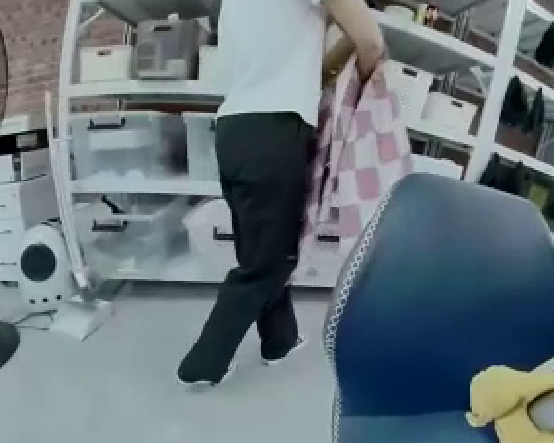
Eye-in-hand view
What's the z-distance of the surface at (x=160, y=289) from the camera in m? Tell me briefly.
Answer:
About 1.69 metres from the camera.
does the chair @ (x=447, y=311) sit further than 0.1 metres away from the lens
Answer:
Yes.
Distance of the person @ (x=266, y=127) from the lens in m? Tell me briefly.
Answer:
I'd say 0.74 metres.
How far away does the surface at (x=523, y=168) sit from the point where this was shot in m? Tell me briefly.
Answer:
The depth is 1.34 metres.
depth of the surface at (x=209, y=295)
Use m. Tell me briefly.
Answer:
About 1.65 metres.
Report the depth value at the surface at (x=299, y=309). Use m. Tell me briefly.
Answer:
1.54 metres, roughly.
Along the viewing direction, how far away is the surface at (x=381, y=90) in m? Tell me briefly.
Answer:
The depth is 0.78 metres.
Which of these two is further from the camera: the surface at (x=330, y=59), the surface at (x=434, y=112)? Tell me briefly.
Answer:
That would be the surface at (x=434, y=112).
